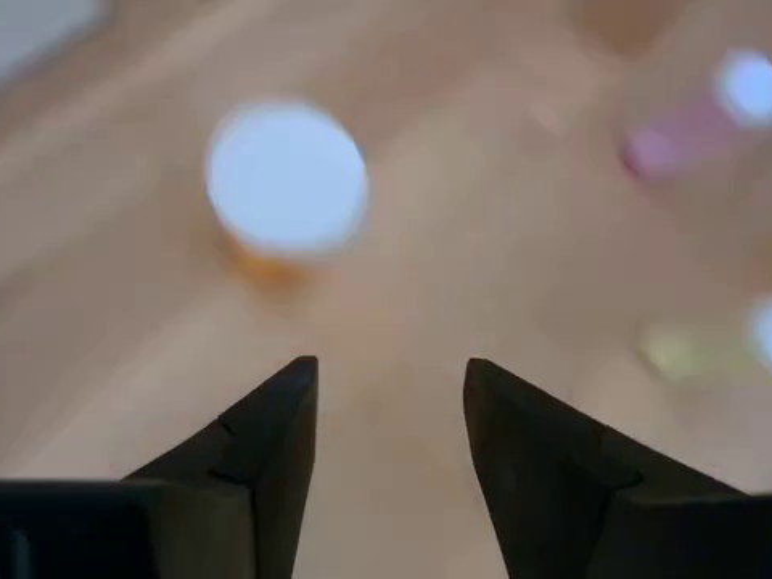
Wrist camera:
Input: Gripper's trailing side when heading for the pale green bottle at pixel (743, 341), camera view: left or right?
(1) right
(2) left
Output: (2)
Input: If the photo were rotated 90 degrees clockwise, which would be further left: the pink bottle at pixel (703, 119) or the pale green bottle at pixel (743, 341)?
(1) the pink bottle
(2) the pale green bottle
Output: (2)
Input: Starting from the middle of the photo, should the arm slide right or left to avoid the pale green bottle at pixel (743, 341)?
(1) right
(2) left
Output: (2)
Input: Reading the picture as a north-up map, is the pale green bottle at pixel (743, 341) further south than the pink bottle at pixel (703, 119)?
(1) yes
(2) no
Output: (1)
